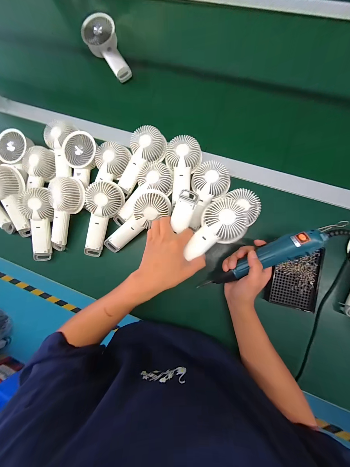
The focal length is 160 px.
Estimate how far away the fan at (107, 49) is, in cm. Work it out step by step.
Edge pixels: (96, 12), (121, 83)
Actual size ≈ 20.2 cm
Size in the image = sqrt((121 - 96)^2 + (83 - 12)^2) = 75 px
Depth = focal length * actual size / size in the image = 160 * 20.2 / 75 = 43.1 cm
